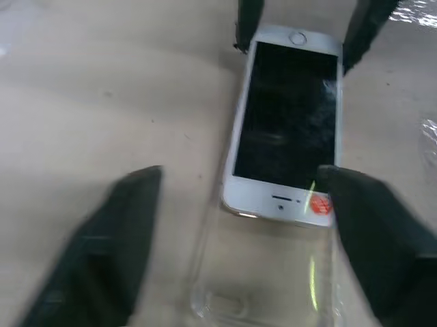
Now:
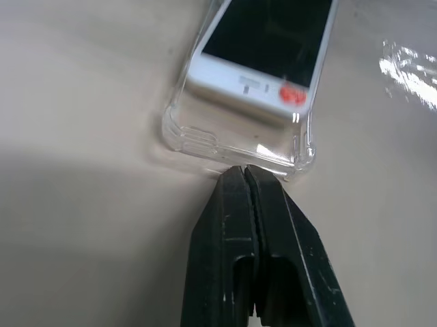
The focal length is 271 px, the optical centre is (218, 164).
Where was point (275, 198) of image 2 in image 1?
out of view
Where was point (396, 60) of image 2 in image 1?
[436, 136]
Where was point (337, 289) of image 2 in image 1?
on the gripper
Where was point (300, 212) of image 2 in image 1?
on the gripper
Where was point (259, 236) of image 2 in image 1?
on the gripper
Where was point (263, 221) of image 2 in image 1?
out of view
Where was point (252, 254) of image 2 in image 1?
out of view
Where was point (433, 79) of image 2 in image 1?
out of view
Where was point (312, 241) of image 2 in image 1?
on the gripper
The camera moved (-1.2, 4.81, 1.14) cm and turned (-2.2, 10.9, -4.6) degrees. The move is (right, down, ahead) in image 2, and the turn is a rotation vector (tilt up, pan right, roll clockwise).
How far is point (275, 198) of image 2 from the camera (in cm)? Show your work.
In image 1: out of view, so can't triangulate
Depth ~ 7.1 cm
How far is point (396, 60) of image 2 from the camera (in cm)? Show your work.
In image 1: (436, 136)
Lens distortion: too large to triangulate
Depth ~ 15.5 cm
